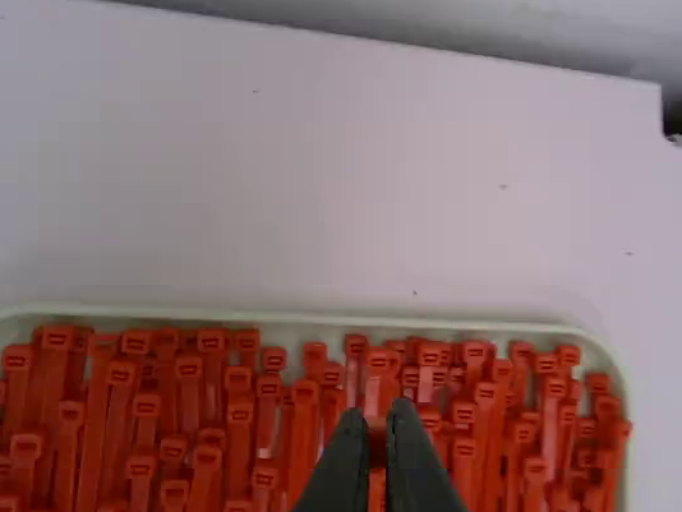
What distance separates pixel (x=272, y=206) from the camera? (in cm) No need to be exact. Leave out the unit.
20
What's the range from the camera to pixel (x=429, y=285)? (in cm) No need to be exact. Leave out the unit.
21
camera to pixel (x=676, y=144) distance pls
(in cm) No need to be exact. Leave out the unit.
24
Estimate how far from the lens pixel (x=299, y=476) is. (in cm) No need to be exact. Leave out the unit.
19
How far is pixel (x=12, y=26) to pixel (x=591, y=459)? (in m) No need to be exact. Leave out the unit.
0.29
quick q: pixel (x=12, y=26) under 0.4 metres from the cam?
Yes
